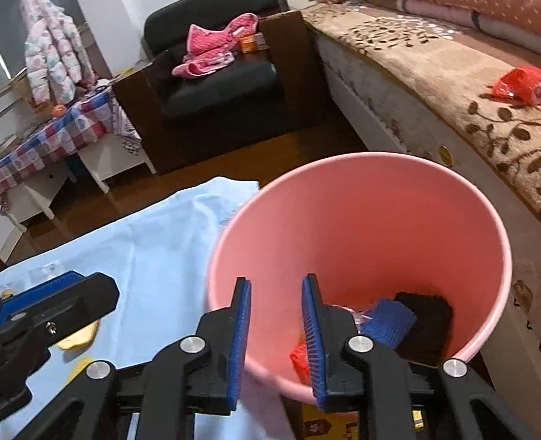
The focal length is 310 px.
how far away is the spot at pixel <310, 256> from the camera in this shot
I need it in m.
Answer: Approx. 0.325 meters.
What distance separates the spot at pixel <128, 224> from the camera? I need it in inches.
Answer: Approx. 14.5 inches.
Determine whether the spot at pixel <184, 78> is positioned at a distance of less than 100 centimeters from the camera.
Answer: No.
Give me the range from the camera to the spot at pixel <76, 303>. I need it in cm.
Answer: Approx. 10.5 centimeters.
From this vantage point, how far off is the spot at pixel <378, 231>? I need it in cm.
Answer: Approx. 31.1 centimeters.
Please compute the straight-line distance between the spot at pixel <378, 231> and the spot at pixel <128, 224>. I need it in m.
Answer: Approx. 0.296 meters.
